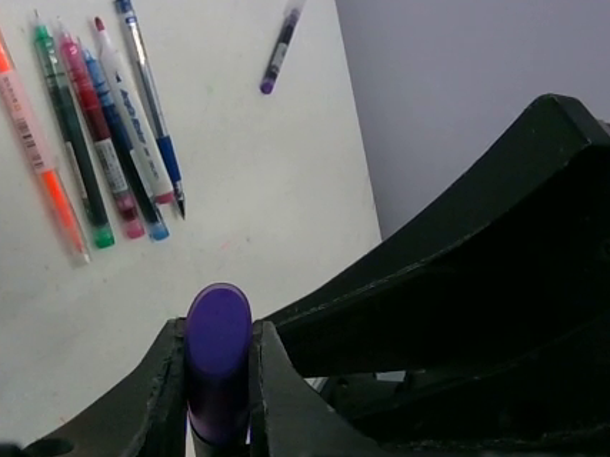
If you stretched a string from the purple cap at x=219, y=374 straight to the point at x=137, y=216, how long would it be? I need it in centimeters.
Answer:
About 21.2 centimeters.
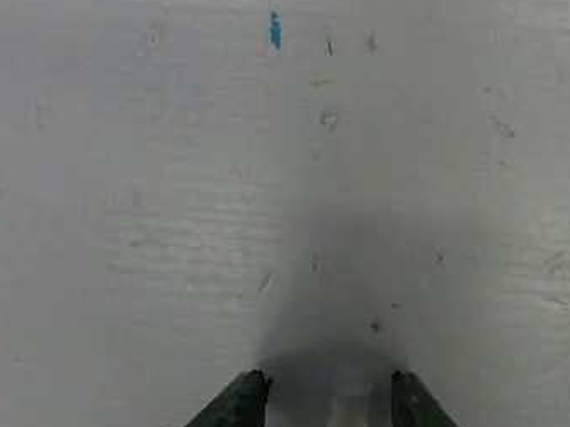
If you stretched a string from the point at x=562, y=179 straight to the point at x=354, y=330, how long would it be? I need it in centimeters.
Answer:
About 5.4 centimeters.
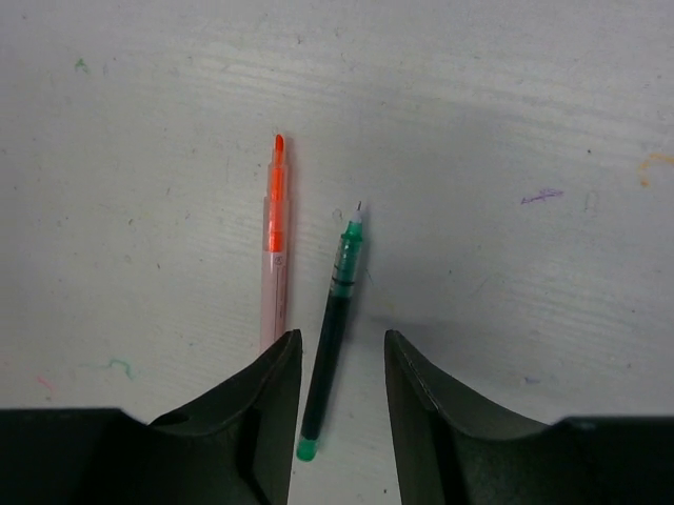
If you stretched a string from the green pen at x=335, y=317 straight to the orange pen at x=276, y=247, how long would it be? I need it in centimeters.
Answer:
About 3.7 centimeters.
